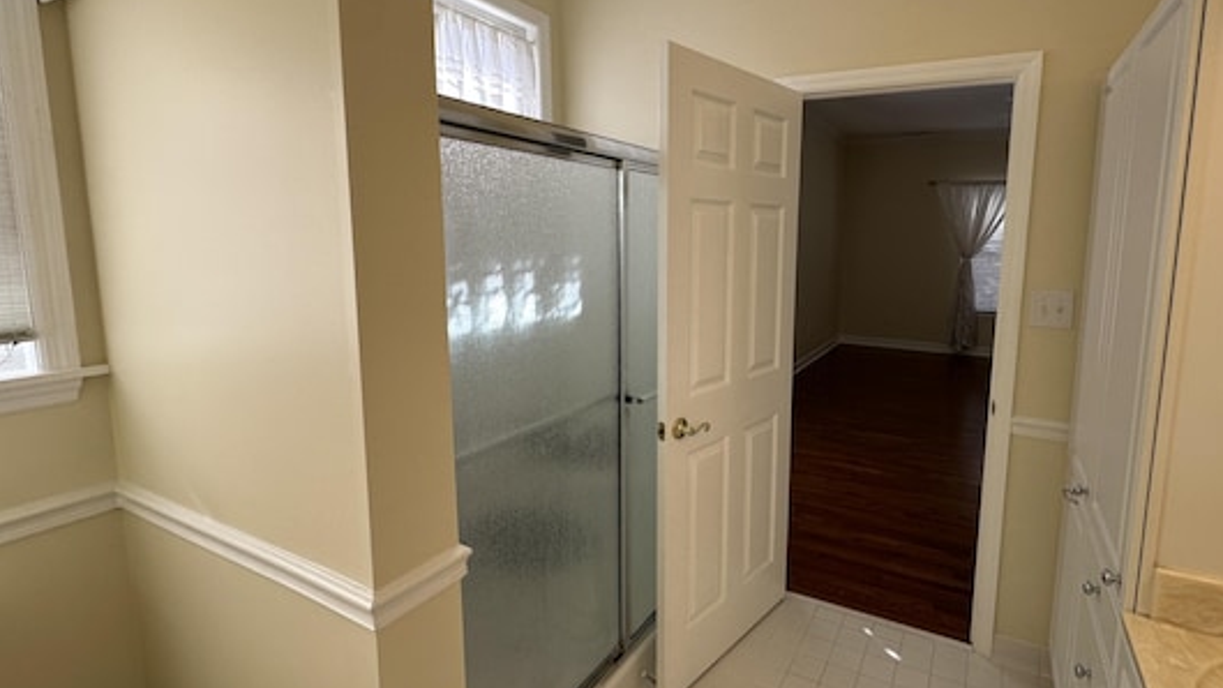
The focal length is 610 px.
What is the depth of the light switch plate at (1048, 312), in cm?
187.4
